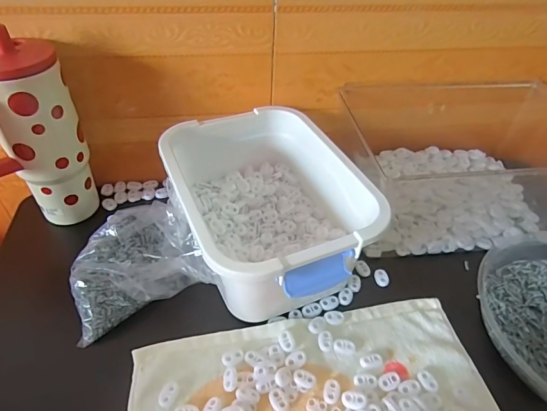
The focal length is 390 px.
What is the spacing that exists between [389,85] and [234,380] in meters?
0.413

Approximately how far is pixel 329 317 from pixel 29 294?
36.9 cm

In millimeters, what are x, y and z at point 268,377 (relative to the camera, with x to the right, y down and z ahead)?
(-5, 162, 367)

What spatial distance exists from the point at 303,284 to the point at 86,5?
37.3cm

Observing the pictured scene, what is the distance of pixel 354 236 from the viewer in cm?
35.9

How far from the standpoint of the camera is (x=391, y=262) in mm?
494

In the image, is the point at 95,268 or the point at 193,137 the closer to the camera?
the point at 95,268

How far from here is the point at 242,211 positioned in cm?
50.9

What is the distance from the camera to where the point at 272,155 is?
1.840ft

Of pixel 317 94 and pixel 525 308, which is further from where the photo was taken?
pixel 317 94

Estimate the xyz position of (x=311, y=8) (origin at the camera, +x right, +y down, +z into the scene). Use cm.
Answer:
(4.4, -23.1, 45.8)

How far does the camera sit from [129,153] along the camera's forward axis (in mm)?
632

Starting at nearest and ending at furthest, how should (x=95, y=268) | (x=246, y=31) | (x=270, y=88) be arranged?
1. (x=95, y=268)
2. (x=246, y=31)
3. (x=270, y=88)

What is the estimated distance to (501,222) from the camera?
1.757 feet

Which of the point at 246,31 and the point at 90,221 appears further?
the point at 90,221

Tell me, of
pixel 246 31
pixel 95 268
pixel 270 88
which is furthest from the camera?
pixel 270 88

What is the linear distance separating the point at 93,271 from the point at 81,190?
13.7 cm

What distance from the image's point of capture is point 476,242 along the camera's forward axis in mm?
513

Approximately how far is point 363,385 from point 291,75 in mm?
377

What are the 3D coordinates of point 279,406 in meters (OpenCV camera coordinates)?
(0.006, 0.182, 0.354)

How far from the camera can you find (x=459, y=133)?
684 mm

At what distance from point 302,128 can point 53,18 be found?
0.303m

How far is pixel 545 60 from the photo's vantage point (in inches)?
21.95
